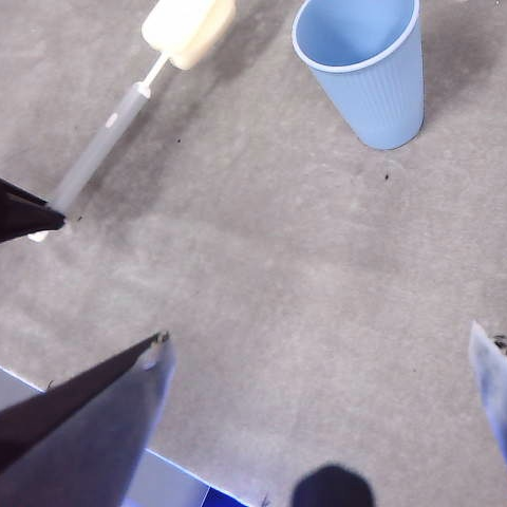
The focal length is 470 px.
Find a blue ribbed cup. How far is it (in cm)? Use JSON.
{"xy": [360, 47], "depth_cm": 35.6}
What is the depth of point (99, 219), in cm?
45.7
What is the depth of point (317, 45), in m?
0.328
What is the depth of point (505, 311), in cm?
30.6
